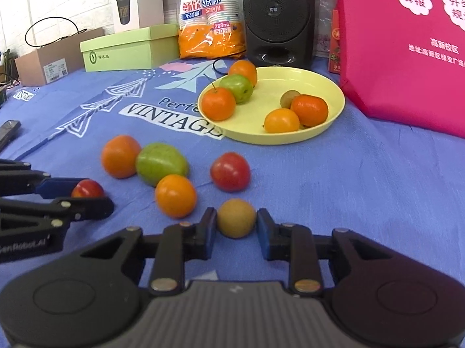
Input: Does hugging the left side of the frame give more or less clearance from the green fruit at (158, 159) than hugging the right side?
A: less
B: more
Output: A
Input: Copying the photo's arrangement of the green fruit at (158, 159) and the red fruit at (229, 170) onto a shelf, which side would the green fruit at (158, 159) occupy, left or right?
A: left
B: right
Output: A
